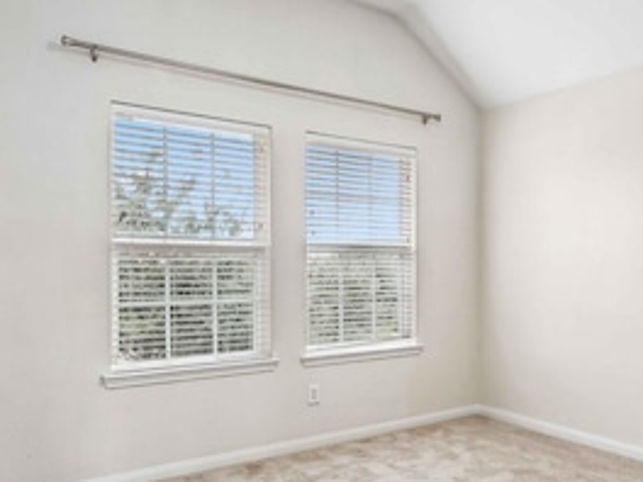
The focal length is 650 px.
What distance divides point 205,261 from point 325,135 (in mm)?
1128

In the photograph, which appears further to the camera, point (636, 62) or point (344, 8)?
point (344, 8)

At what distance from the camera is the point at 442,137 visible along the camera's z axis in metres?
4.89

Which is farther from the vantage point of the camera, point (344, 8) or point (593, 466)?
point (344, 8)

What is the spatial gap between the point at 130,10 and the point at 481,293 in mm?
2982

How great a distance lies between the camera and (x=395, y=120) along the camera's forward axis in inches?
185

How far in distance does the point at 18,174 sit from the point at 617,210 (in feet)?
10.9

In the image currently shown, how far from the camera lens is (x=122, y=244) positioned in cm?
386

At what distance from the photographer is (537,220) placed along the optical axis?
4.49 m

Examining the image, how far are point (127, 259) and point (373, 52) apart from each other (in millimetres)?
2126

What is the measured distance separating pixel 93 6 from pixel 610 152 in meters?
3.07

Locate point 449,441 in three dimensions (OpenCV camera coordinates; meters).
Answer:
(0.88, 1.35, 4.21)

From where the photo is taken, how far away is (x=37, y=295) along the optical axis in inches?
145

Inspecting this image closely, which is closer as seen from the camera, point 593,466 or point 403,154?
point 593,466

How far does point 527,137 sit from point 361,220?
1.37 metres

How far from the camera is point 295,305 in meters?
4.30

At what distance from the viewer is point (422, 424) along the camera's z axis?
15.3 ft

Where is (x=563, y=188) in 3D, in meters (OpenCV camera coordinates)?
(1.70, -0.37, 4.28)

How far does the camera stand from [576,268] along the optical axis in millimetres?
4151

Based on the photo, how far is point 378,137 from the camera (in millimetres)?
4622

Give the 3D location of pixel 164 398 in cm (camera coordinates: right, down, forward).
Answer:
(-82, 89, 391)
